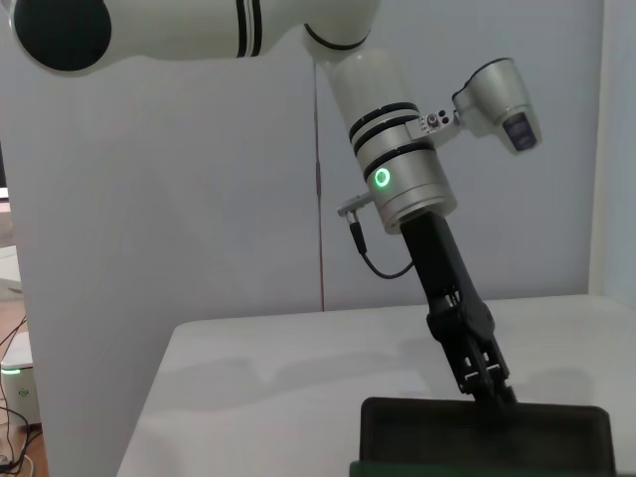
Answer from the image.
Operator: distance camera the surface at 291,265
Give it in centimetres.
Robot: I'd say 80.2 cm.
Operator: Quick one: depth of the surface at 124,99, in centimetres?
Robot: It's 72.7 cm away.
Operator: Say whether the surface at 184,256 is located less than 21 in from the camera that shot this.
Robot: No.
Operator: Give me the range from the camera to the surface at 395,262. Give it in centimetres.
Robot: It's roughly 82.2 cm from the lens.
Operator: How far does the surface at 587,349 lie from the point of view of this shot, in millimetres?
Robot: Close to 672 mm.
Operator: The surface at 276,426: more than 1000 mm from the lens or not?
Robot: No.
